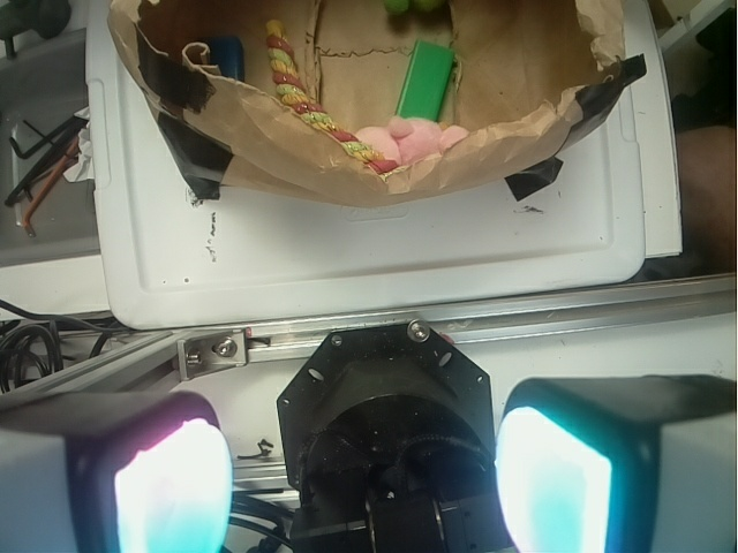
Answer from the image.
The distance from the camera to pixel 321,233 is 0.26 meters.
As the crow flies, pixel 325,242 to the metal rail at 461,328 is 0.11 meters.
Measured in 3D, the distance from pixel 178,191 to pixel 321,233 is 0.10 meters.
